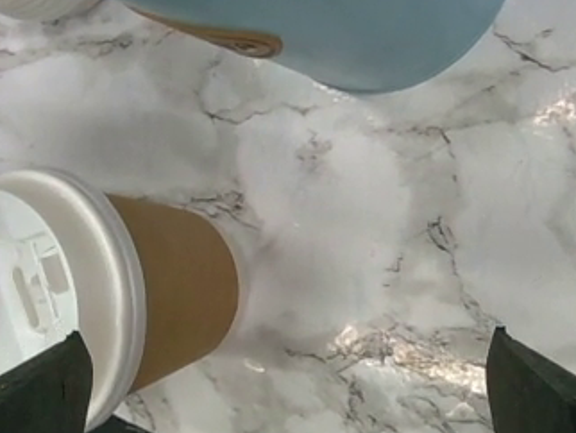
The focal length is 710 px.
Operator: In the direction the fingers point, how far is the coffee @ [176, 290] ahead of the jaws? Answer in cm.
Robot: Estimated 6.5 centimetres.
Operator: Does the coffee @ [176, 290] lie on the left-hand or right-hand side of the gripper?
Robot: left
